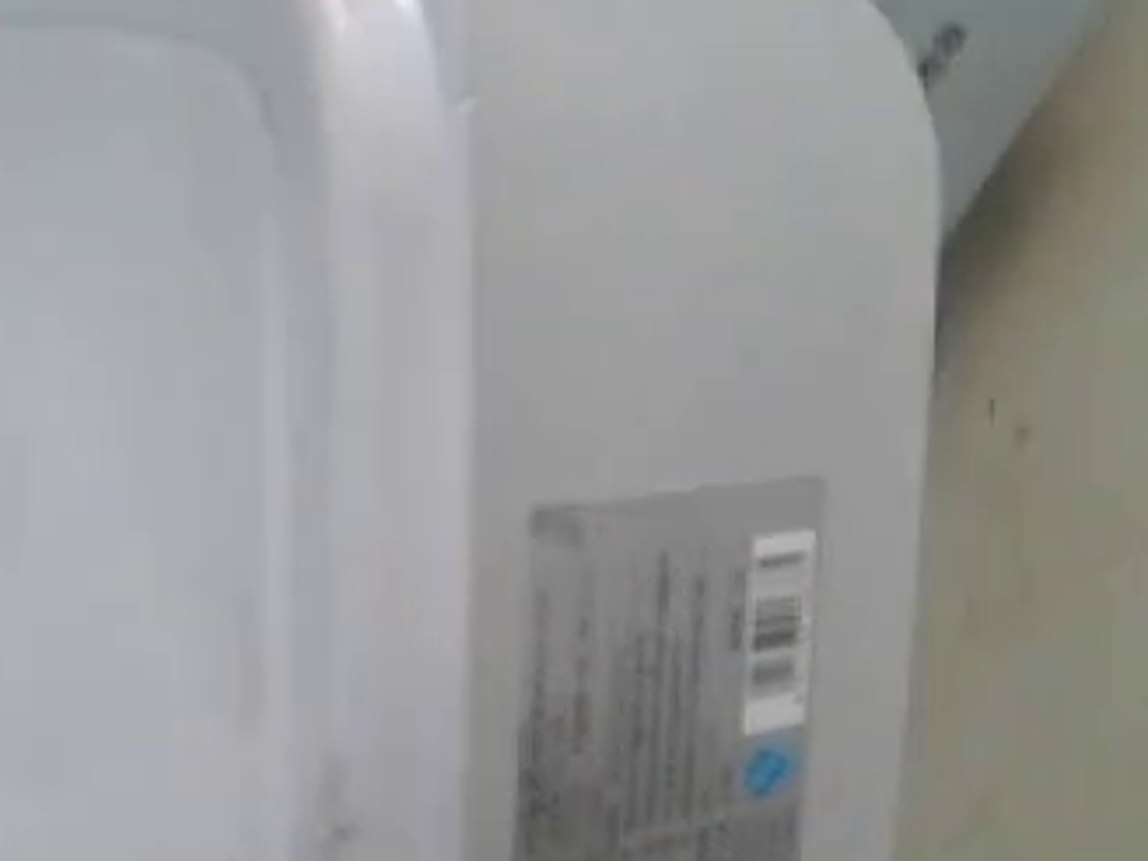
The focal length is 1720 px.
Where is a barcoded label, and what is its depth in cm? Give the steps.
Position in the image: (782, 582)
Edges: (772, 730), (783, 535)
Size in the image = sqrt((783 - 772)^2 + (730 - 535)^2) = 195 px
Actual size: about 1.7 cm
Distance = focal length * actual size / size in the image = 1720 * 1.7 / 195 = 15.0 cm
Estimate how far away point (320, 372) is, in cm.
11.6
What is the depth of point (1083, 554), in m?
0.34
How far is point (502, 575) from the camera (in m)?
0.12
